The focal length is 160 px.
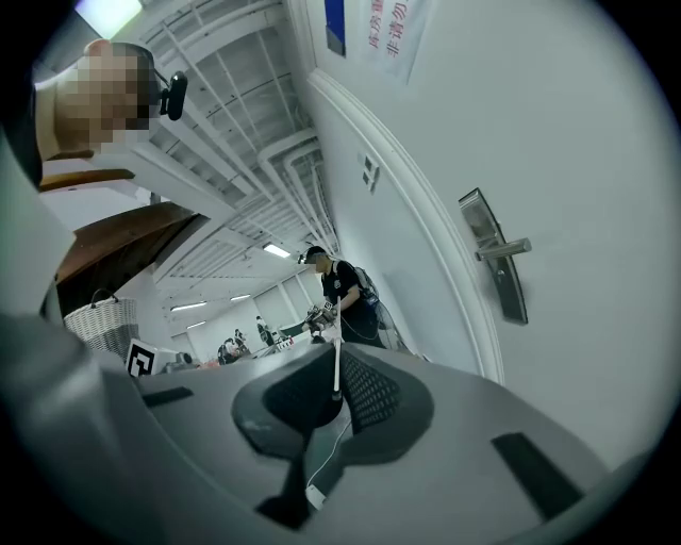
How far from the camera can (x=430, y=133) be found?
29.1 centimetres

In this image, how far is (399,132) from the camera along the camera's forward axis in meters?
0.382

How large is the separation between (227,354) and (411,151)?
612.8cm

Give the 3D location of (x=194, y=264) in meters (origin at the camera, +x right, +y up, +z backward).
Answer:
(-2.722, 0.092, -2.350)

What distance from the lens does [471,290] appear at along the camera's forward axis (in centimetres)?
42.2

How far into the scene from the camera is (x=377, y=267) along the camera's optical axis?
5.665ft

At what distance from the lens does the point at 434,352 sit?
1.084m

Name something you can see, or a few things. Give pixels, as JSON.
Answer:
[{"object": "lock", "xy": [496, 256]}, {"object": "key", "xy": [336, 362]}]

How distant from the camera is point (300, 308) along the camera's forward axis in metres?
4.611

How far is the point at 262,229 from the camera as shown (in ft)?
8.734

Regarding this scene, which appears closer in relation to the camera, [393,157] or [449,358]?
[393,157]

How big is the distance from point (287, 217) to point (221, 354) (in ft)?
15.759

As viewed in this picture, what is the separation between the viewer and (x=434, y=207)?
426 mm

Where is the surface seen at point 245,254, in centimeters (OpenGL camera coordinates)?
(-194.2, 29.3, -294.5)

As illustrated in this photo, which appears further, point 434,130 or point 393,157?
point 393,157

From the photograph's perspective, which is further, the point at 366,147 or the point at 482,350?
the point at 366,147

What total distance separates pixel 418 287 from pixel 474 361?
1.555 feet

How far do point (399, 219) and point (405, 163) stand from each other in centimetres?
29.6
